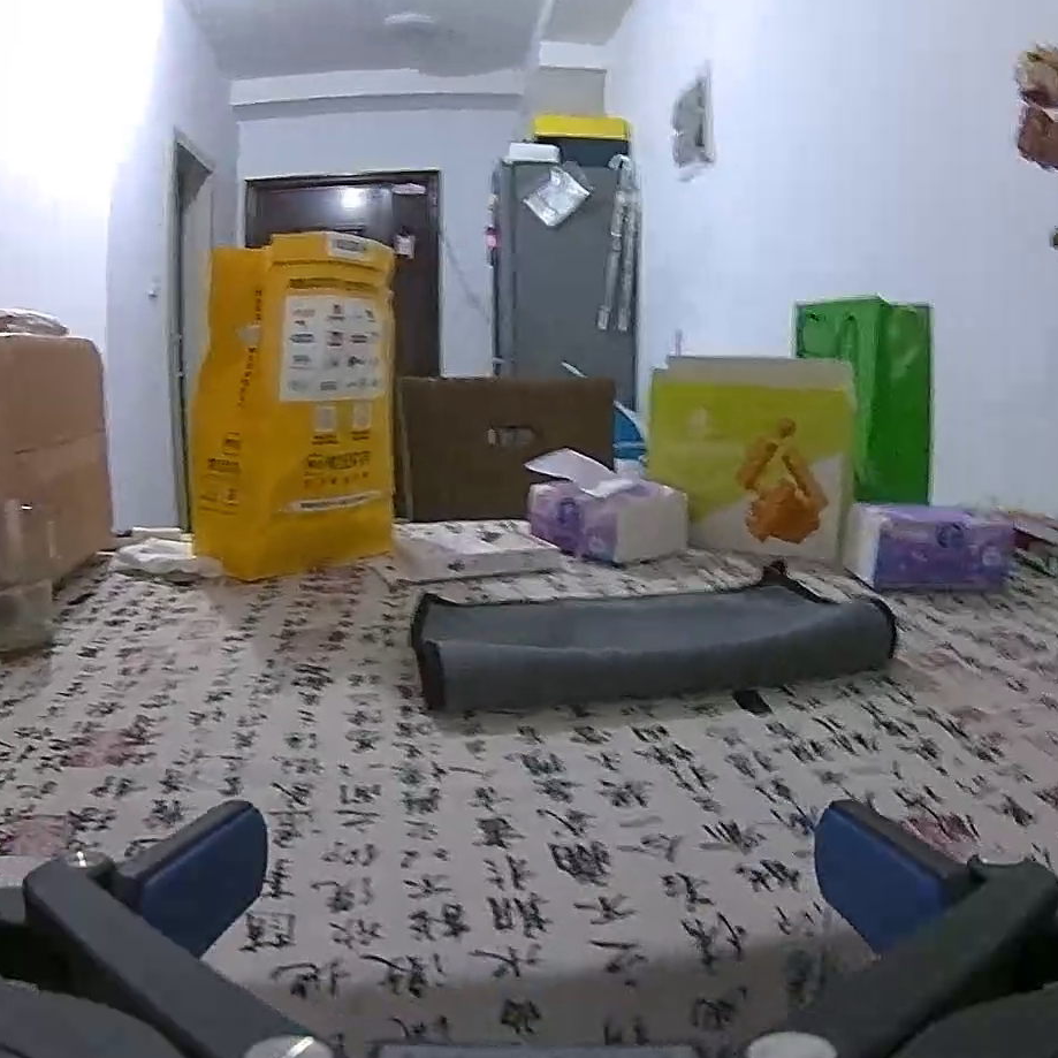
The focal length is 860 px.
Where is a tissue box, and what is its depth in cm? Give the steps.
Pixel: (602, 518)
Edges: (533, 487), (685, 545)
Apparent size = sqrt((685 - 533)**2 + (545 - 487)**2) = 163 px
Real size ~ 15.9 cm
Depth = focal length * real size / apparent size = 860 * 15.9 / 163 = 83.9 cm
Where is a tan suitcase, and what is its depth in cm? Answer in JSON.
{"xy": [14, 403], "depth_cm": 58.1}
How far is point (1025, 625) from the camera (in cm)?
59.5
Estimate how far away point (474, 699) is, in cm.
44.9
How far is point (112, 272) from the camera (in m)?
2.62
